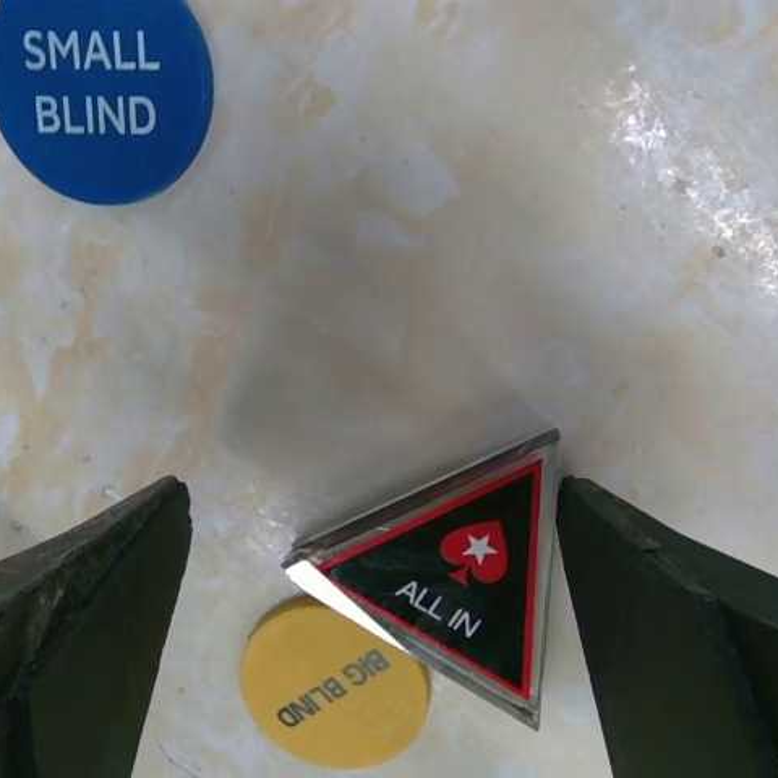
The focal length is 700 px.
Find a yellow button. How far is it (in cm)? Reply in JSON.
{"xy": [336, 688], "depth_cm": 17.2}
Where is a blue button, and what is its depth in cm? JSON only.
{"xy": [96, 64], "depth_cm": 14.1}
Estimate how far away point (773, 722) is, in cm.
6.8
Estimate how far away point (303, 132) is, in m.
0.14
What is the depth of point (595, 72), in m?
0.13
